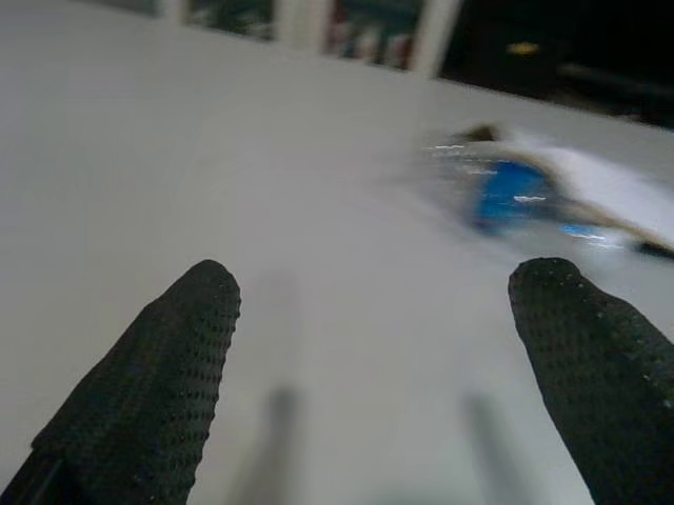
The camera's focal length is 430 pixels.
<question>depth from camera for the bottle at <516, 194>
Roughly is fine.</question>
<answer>In this image, the depth of the bottle at <516, 194> is roughly 26 centimetres.</answer>
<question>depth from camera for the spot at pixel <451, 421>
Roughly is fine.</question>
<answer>In this image, the depth of the spot at pixel <451, 421> is roughly 16 centimetres.</answer>
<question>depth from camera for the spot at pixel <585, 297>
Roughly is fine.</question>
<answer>In this image, the depth of the spot at pixel <585, 297> is roughly 8 centimetres.</answer>
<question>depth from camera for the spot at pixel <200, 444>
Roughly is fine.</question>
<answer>In this image, the depth of the spot at pixel <200, 444> is roughly 8 centimetres.</answer>
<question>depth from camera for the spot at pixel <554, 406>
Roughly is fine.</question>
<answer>In this image, the depth of the spot at pixel <554, 406> is roughly 8 centimetres.</answer>
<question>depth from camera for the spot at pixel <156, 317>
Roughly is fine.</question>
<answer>In this image, the depth of the spot at pixel <156, 317> is roughly 7 centimetres.</answer>
